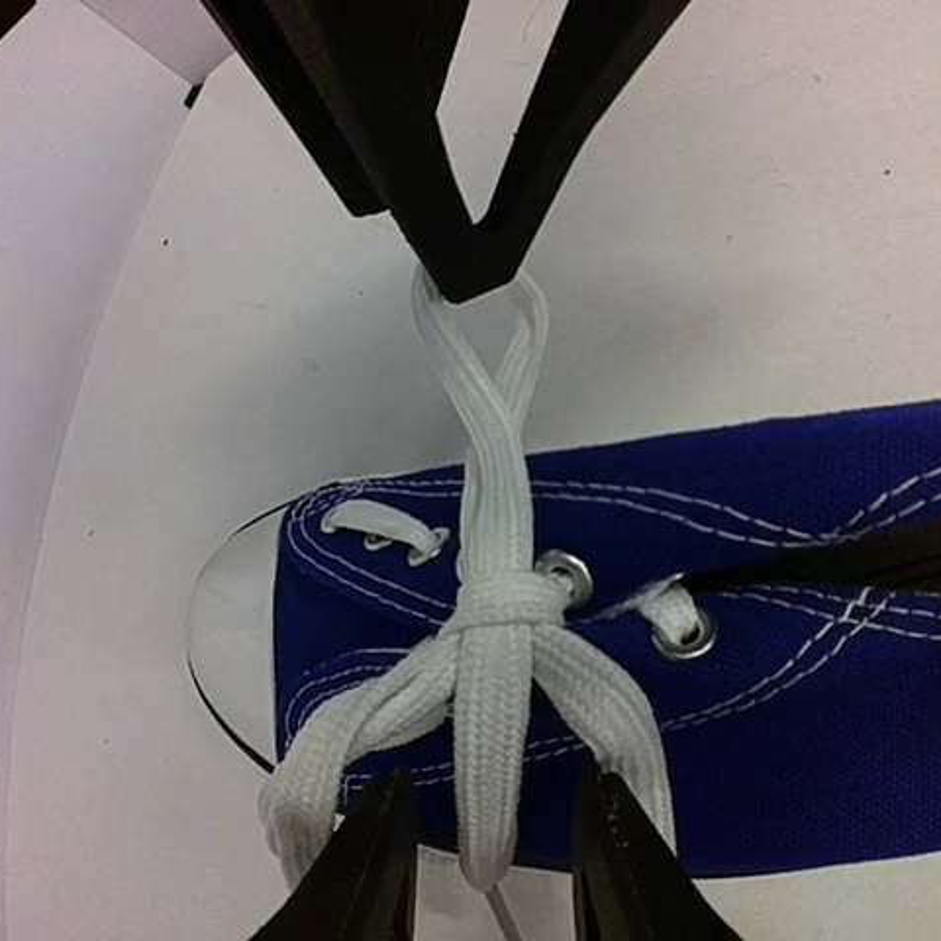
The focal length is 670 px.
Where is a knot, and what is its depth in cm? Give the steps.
Position in the image: (500, 598)
Opposite edges: (457, 605), (568, 594)
Size in pixels = √((568 − 457)² + (605 − 594)²) = 112 px
Real size ≈ 1.6 cm
Distance from the camera = focal length × real size ÷ size in pixels = 670 × 1.6 ÷ 112 = 9.6 cm
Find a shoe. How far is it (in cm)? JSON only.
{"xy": [904, 667], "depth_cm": 7.7}
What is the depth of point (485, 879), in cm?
9.0
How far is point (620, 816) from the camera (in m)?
0.077
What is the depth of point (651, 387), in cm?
16.2
